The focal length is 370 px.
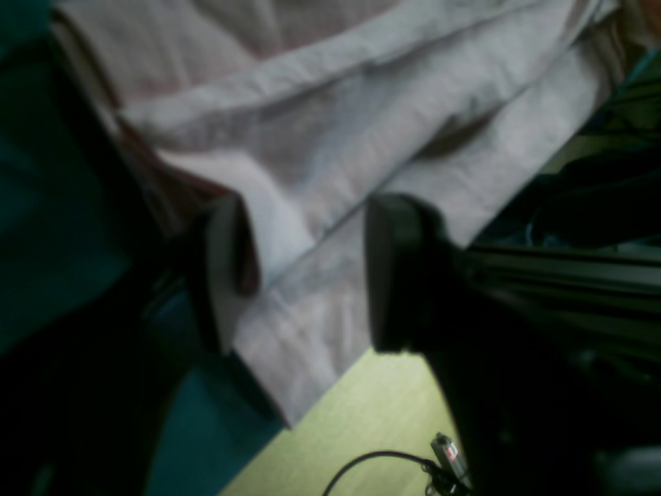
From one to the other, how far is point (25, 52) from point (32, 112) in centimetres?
1.8

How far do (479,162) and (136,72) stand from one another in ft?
0.713

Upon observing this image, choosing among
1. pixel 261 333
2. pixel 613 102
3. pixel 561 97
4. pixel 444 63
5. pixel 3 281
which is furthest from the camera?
pixel 613 102

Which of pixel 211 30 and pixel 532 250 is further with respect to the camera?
pixel 532 250

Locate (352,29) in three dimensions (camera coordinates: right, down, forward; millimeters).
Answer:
(10, -104, 179)

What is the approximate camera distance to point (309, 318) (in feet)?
0.595

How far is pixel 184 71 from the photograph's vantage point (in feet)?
0.429

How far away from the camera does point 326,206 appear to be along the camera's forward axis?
166mm

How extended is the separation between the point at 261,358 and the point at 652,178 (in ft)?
3.314

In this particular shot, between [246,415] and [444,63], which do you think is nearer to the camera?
[246,415]

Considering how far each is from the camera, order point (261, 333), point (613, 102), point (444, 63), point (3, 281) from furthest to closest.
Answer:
1. point (613, 102)
2. point (444, 63)
3. point (261, 333)
4. point (3, 281)

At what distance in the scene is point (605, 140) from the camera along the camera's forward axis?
3.093 ft

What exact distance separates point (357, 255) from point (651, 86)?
95.6cm

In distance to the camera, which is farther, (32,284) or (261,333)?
(261,333)

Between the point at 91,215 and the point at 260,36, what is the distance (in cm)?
9.7

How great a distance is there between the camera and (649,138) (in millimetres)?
880

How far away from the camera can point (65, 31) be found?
4.30 inches

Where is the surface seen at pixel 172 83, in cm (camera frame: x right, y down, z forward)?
(-5.4, -5.7, 12.7)

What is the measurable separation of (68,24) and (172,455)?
16.0cm

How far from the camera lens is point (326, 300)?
18.9 cm

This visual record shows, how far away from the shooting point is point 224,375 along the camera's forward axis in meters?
0.163

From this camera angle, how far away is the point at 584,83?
1.107ft

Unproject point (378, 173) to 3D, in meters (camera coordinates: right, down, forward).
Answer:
(0.024, -0.038, 0.193)
